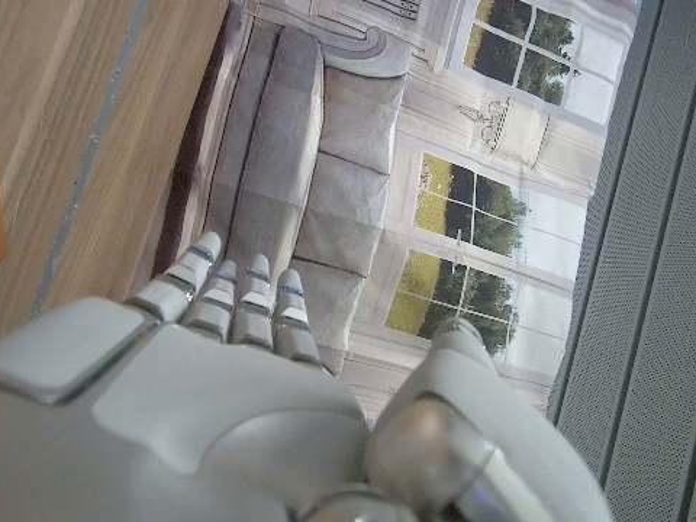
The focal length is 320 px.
In this image, the depth of the point at (138, 26) is roughly 0.304 meters.
The camera depth at the point at (653, 382) is 1.146 meters.
The point at (653, 382) and the point at (138, 26) sit about 1.565 meters from each other.
The depth of the point at (590, 434) is 1.214 meters.
The distance between the camera and the point at (672, 237) comes out to 1.261 meters.
